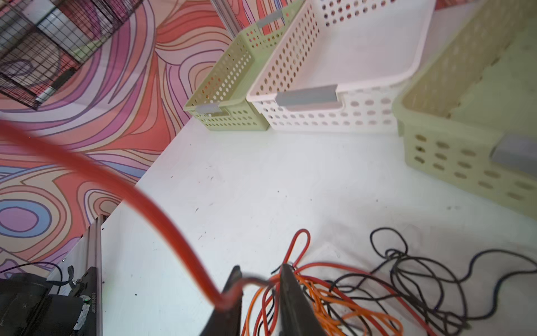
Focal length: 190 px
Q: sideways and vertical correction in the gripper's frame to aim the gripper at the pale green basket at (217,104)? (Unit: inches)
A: left 2.8 in; up 1.1 in
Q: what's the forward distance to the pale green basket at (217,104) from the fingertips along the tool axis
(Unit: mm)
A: around 294 mm
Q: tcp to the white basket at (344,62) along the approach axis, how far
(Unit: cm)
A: around 32.3 cm
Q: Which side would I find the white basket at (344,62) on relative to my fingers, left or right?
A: right
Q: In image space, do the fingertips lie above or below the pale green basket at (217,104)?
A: below
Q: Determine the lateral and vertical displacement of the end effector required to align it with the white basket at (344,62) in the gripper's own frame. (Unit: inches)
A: right 6.4 in; up 3.7 in
